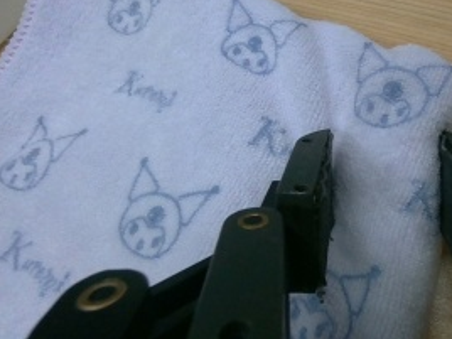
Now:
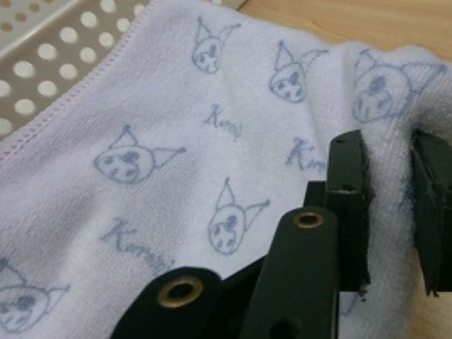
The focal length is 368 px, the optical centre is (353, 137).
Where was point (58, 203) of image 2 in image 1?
out of view
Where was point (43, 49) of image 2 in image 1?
out of view
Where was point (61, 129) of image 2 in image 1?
out of view
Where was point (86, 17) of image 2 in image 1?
out of view
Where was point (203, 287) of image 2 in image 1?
on the gripper
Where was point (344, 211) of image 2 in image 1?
on the gripper
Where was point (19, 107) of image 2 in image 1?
out of view
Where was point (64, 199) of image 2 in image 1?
out of view
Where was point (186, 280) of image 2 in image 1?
on the gripper
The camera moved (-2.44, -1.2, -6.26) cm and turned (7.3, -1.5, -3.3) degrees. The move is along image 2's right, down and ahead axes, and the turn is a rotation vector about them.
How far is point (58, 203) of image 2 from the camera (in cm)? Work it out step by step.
Match in image 1: out of view, so can't triangulate
Depth ≈ 11.5 cm
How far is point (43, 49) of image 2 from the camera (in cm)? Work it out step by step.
Match in image 1: out of view, so can't triangulate
Depth ≈ 20.2 cm
